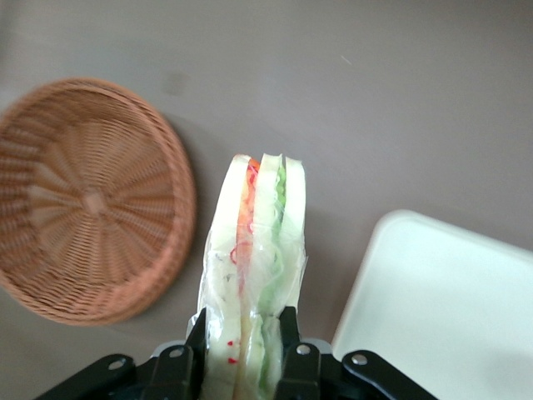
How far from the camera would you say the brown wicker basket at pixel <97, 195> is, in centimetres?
42.4cm
